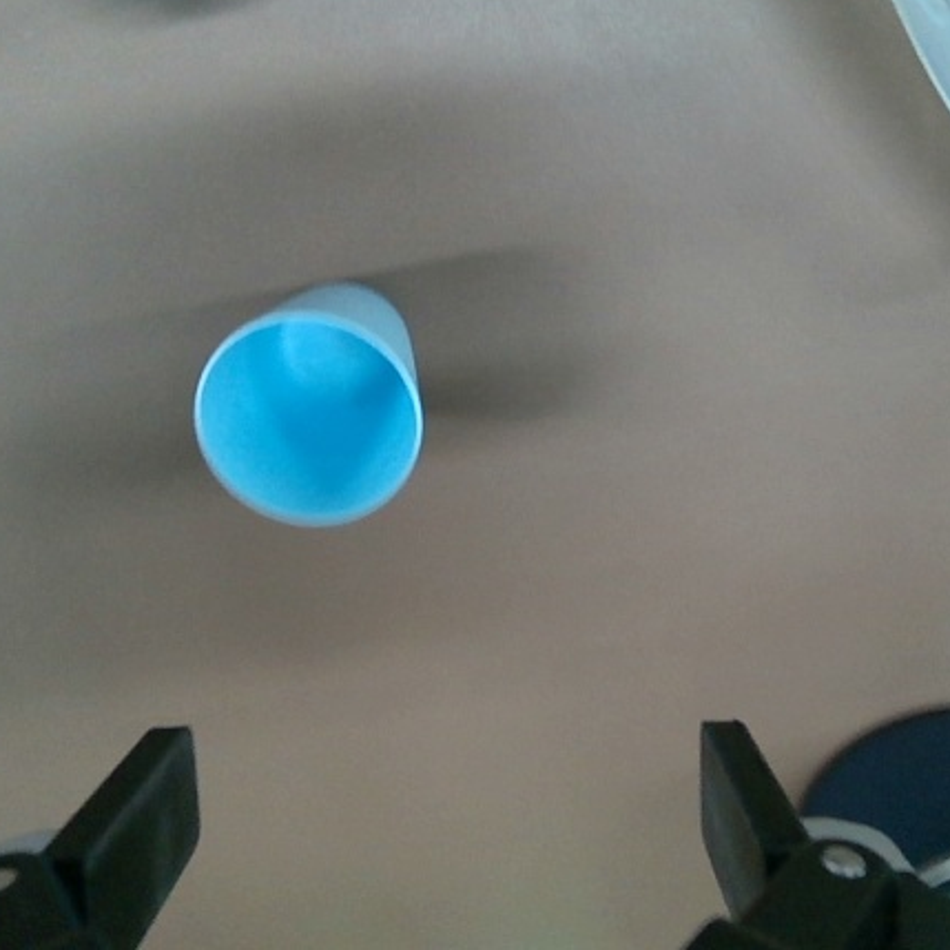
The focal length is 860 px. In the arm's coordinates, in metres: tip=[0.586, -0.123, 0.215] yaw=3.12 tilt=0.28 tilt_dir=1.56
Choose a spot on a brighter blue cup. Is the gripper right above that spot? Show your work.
Brighter blue cup: at (308, 417)
Going straight down, the gripper lands at: (475, 359)
Gap right in the picture ≈ -0.070 m
Gap up in the picture ≈ -0.020 m
Picture right, in the arm's axes = (cos(yaw), sin(yaw)) = (cos(3.12), sin(3.12)) = (-1.000, 0.022)
Picture up, in the arm's axes = (-sin(yaw), cos(yaw)) = (-0.022, -1.000)
Move = gap right * picture right + gap up * picture up = -0.070 * (-1.000, 0.022) + (-0.020) * (-0.022, -1.000) = (0.070, 0.018) m
Target = tip + move = (0.586, -0.123) + (0.070, 0.018) = (0.656, -0.105) m
Length of the move = sqrt(0.070^2 + 0.018^2) = 0.072 m
Lined up (within 0.02 m)? 0.072 >= 0.02, so no
